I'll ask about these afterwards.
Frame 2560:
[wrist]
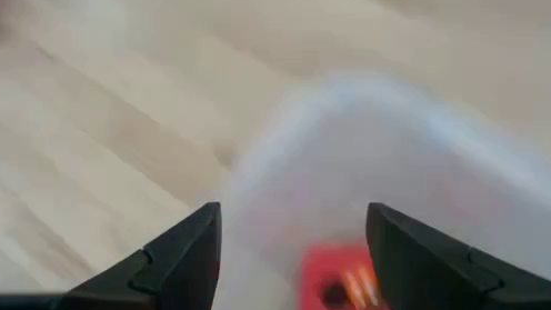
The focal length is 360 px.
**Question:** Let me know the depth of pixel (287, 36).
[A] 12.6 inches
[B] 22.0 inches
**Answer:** A

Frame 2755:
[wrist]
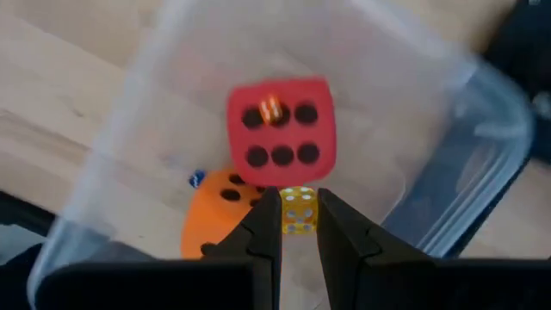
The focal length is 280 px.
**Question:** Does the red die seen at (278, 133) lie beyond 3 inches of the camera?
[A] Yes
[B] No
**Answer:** A

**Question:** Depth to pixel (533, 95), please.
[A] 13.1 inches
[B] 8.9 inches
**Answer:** B

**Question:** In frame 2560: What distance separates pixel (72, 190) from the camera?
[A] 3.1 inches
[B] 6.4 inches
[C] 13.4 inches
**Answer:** C

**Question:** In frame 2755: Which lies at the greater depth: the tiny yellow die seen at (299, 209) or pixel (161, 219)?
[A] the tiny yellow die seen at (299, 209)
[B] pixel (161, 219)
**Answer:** B

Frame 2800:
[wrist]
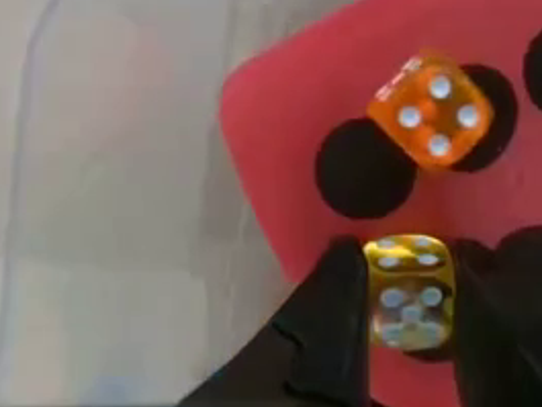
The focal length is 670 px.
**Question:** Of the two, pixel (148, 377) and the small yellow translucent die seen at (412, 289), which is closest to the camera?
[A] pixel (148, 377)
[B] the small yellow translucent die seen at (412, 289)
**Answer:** B

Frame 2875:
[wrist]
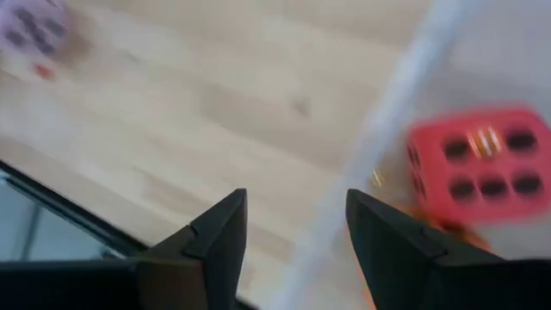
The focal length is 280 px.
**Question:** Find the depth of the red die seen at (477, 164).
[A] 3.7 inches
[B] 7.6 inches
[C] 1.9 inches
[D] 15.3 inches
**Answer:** B

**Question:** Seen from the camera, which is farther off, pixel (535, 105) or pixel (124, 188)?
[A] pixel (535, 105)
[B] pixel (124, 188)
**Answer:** B

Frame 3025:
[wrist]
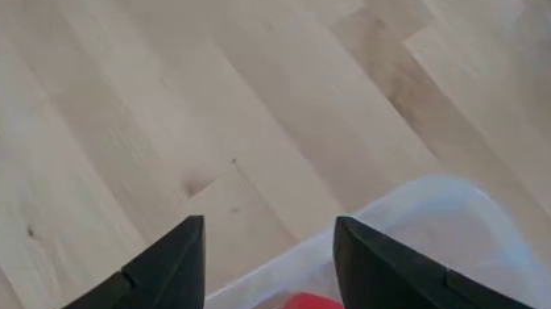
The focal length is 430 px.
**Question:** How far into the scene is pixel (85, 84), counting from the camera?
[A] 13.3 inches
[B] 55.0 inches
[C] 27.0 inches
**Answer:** A

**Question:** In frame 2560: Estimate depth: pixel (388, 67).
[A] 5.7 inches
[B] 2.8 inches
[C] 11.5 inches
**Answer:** C

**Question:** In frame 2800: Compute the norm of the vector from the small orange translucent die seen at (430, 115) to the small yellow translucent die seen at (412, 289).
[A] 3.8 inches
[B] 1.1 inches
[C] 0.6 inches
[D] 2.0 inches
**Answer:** B

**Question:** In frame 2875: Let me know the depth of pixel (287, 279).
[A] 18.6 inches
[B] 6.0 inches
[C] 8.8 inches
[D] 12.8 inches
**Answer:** D

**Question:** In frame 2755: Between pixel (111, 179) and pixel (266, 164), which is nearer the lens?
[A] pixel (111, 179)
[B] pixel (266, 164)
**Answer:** B

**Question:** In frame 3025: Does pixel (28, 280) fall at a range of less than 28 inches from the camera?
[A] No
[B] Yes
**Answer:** B

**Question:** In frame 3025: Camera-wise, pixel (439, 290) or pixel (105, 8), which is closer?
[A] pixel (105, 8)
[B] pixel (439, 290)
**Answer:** B

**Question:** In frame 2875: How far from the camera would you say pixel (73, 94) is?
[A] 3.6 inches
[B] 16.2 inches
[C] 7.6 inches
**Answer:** B

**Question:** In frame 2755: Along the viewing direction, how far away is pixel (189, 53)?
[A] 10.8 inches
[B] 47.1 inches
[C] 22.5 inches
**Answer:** A

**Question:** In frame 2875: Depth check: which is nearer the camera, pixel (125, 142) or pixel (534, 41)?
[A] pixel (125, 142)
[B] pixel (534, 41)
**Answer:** B

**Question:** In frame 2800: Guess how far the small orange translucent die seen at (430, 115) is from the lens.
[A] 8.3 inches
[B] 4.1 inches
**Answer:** B

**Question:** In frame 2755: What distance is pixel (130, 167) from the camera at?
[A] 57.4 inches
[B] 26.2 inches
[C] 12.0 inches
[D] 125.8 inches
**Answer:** C

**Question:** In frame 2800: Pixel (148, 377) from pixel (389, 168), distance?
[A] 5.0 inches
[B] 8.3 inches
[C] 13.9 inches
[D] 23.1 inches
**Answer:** A

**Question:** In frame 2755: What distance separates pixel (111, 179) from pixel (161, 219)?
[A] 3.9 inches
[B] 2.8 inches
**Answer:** B

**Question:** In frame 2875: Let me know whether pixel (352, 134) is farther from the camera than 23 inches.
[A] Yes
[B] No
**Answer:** B

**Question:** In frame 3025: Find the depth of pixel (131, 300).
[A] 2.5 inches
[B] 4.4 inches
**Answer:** A

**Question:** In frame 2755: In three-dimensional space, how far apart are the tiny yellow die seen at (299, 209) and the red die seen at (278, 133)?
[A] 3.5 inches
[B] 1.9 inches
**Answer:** A

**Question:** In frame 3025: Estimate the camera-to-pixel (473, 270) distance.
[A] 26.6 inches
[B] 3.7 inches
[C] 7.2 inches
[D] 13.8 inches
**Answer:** D

